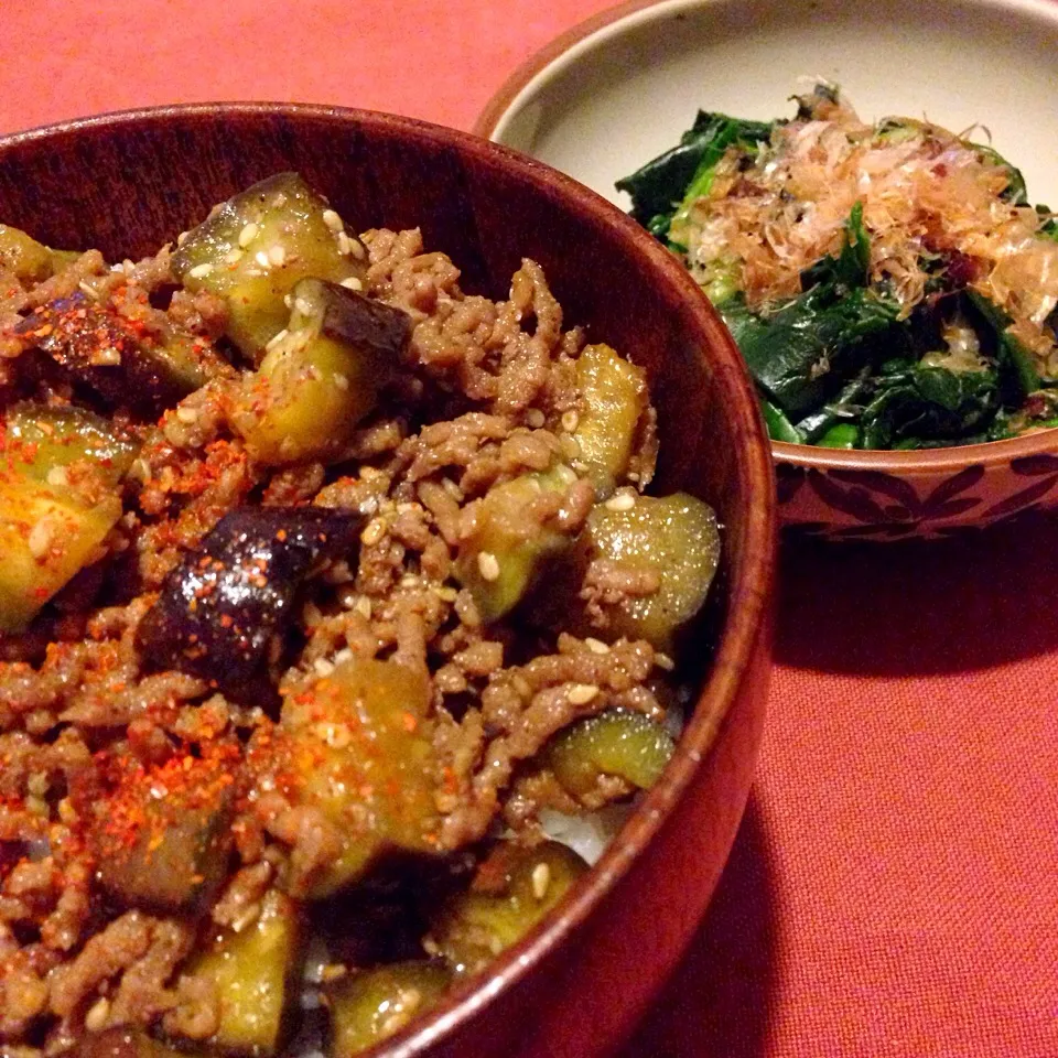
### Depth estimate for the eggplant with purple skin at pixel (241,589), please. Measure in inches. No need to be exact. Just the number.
9

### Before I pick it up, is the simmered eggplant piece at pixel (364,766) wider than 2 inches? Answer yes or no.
No

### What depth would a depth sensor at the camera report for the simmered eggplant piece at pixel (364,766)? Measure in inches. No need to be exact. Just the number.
9

